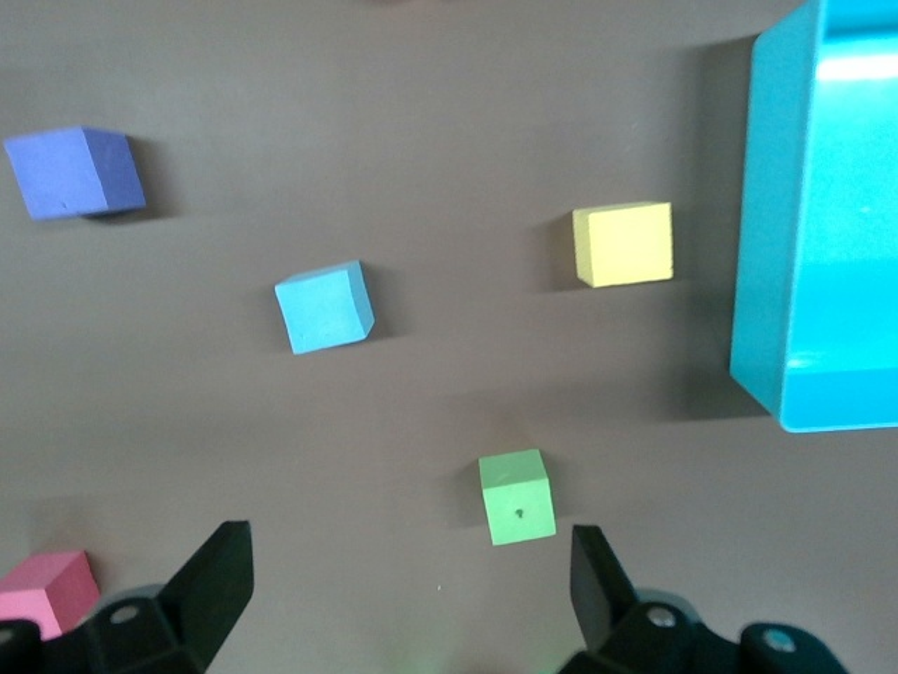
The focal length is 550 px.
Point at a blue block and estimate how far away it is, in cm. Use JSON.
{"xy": [326, 305], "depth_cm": 44.3}
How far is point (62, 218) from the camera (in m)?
0.48
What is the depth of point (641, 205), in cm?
44.3
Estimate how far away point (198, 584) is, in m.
0.12
